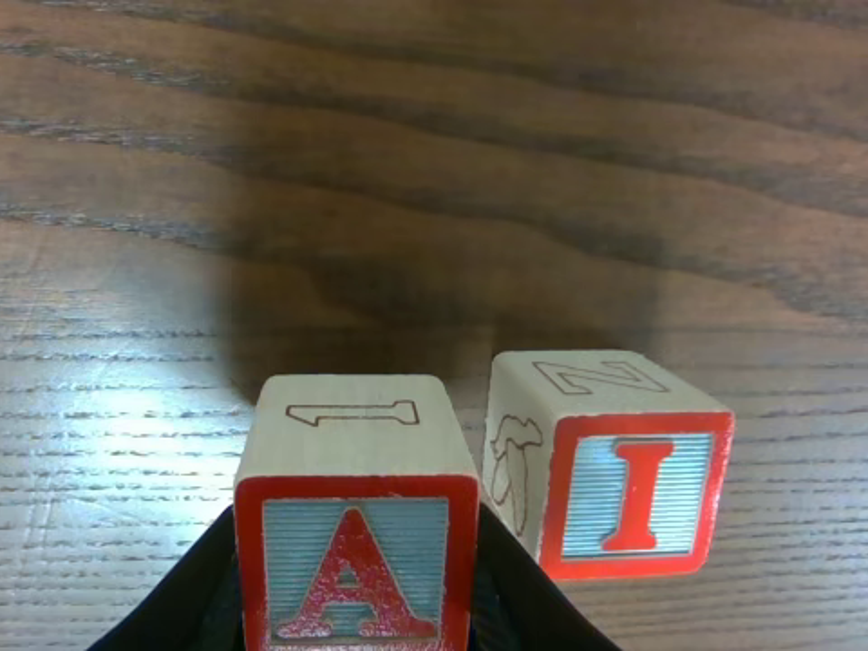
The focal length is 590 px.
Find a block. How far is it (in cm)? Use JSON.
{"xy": [610, 436], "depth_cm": 9.0}
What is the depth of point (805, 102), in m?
0.107
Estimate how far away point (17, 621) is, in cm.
12.3
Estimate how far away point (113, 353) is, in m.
0.109
